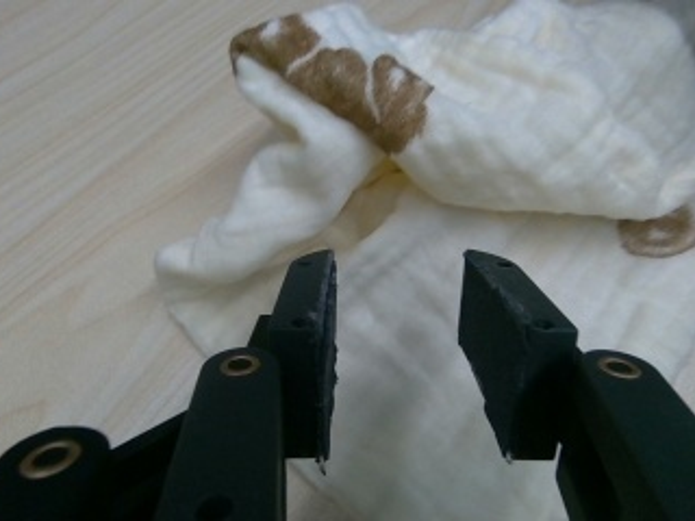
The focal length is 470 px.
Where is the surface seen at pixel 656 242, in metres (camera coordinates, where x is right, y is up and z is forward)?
(0.102, 0.006, 0.152)

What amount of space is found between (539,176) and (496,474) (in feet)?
0.265

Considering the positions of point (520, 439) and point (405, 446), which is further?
point (405, 446)

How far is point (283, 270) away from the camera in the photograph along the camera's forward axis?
153 mm

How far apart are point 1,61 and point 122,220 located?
11.5cm

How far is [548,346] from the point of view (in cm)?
7.1

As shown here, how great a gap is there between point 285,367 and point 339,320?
7.0 centimetres

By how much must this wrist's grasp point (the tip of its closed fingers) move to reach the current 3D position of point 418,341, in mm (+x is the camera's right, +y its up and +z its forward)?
(9, -17, 26)

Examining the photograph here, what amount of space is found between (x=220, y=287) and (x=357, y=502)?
7.5 centimetres

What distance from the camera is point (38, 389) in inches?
5.38

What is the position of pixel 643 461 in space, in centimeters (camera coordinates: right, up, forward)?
(3.3, -2.2, 5.1)

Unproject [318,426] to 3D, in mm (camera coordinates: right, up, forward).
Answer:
(-5, -27, 77)

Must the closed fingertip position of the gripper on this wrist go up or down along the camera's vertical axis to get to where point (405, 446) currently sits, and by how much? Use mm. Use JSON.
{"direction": "down", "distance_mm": 42}

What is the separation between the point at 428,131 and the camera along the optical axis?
0.404ft

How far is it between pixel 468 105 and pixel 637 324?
3.27 inches

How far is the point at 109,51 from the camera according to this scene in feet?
0.694

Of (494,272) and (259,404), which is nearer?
(259,404)

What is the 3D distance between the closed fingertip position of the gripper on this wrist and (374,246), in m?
0.044

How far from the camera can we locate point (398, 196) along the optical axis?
0.165 meters

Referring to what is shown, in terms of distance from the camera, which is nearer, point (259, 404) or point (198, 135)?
point (259, 404)

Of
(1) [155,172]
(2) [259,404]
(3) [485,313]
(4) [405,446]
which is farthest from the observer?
(1) [155,172]

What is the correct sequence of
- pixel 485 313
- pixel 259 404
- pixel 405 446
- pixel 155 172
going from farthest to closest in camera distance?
pixel 155 172 → pixel 405 446 → pixel 485 313 → pixel 259 404

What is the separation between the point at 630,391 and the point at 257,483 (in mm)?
50

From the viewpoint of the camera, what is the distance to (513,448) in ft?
0.252

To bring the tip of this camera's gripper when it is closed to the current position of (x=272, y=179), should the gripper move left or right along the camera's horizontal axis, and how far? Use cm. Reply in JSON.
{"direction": "left", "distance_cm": 3.3}

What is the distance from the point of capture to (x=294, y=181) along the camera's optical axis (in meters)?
0.130

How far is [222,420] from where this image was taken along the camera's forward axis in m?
0.059
